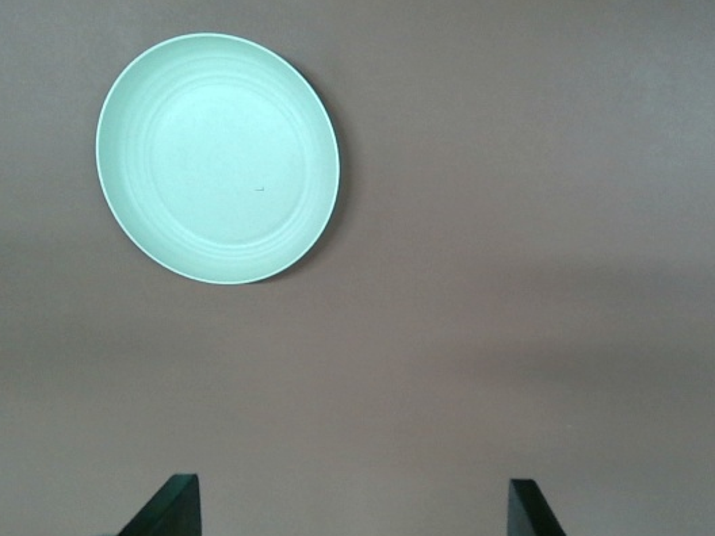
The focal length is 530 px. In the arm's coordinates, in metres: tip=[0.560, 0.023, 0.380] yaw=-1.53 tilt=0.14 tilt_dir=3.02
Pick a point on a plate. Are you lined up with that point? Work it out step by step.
Plate: at (217, 152)
Going straight down, the gripper lands at: (386, 265)
Gap right in the image ≈ -0.161 m
Gap up in the image ≈ 0.110 m
Image right, in the arm's axes = (cos(yaw), sin(yaw)) = (cos(-1.53), sin(-1.53)) = (0.041, -0.999)
Image up, in the arm's axes = (-sin(yaw), cos(yaw)) = (0.999, 0.041)
Move = gap right · image right + gap up · image up = -0.161 · (0.041, -0.999) + 0.110 · (0.999, 0.041) = (0.103, 0.165) m
Target = tip + move = (0.560, 0.023) + (0.103, 0.165) = (0.663, 0.188) m
Distance to move = √(0.103² + 0.165²) = 0.195 m
Lined up (within 0.02 m)? 0.195 ≥ 0.02, so no
